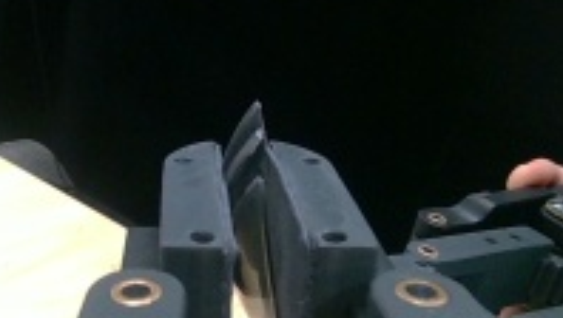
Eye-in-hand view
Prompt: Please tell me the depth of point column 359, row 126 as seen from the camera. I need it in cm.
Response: Around 121.2 cm

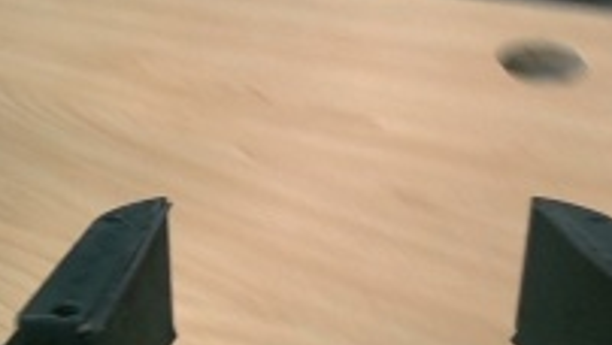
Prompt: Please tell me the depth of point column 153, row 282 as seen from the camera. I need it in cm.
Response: Around 8.9 cm

